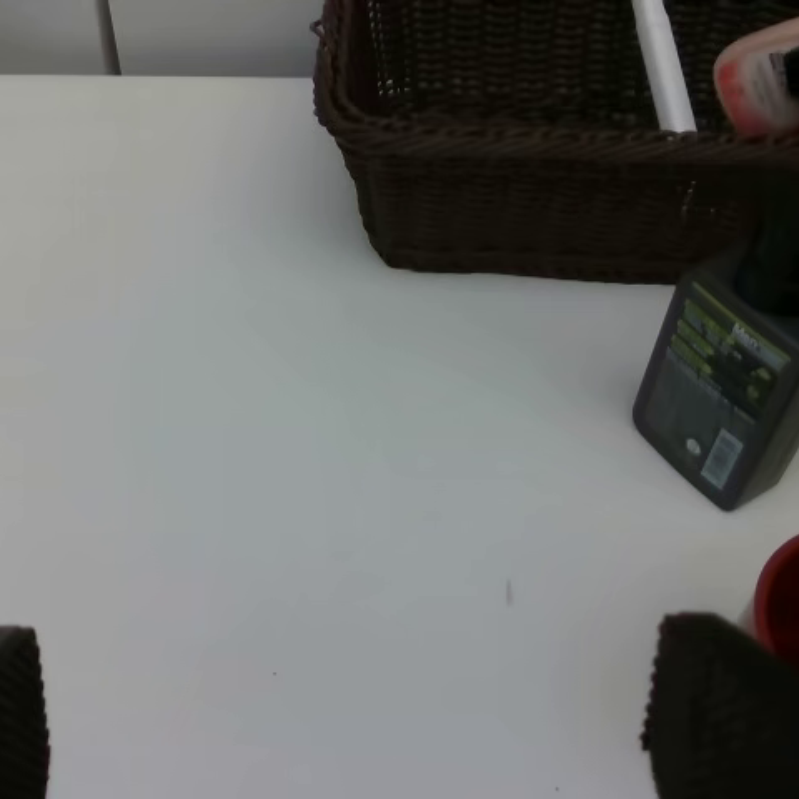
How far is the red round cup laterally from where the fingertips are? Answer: 0.173 meters to the right
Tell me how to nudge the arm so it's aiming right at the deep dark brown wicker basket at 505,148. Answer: 0.083 meters to the right and 0.002 meters up
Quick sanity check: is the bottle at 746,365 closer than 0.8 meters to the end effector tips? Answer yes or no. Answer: yes
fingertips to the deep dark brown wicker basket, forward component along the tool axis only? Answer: 0.371 meters
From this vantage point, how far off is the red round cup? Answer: 0.377 meters
